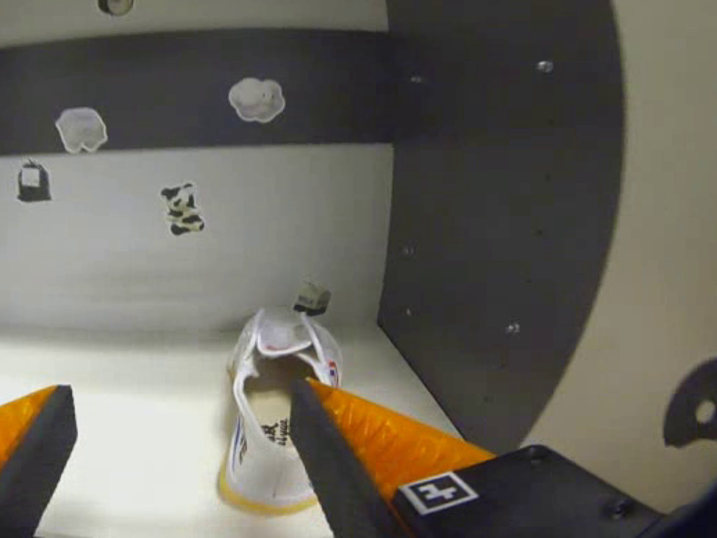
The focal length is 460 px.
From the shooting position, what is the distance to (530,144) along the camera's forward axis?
22.7cm

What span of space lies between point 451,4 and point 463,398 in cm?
30.7

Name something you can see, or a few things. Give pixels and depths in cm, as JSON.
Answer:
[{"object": "shelf", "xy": [121, 405], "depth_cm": 29.8}]

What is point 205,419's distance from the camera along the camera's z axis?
0.306 m

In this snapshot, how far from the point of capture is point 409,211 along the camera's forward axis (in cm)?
39.8

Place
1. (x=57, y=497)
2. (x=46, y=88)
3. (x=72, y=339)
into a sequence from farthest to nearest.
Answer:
1. (x=72, y=339)
2. (x=46, y=88)
3. (x=57, y=497)

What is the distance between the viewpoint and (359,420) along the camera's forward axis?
0.131 metres

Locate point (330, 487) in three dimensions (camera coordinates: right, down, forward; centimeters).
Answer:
(-0.1, 6.9, 11.3)

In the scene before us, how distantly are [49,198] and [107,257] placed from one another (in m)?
0.086

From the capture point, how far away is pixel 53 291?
1.198 feet

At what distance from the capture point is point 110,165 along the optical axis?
0.339m

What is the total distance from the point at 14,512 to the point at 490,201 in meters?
0.286

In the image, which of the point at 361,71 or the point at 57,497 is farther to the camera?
the point at 361,71

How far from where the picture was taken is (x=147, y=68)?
0.316 metres

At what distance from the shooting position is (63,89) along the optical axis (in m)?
0.295

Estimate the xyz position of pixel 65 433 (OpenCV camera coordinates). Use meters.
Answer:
(-0.086, 0.067, 0.113)

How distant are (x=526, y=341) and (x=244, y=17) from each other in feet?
1.197

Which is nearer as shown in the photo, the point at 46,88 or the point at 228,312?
the point at 46,88
